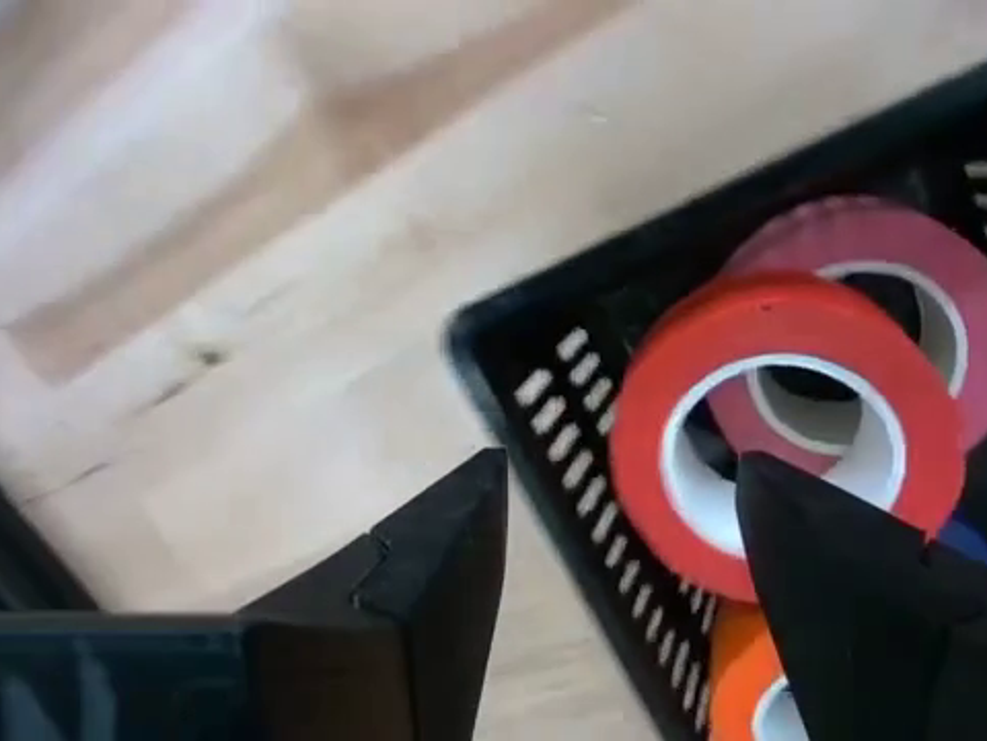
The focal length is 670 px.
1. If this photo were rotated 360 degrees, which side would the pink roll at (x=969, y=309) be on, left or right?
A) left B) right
B
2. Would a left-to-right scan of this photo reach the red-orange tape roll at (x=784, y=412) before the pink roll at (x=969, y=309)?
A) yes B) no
A
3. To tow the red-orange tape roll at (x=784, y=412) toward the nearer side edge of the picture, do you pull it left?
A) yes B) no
B
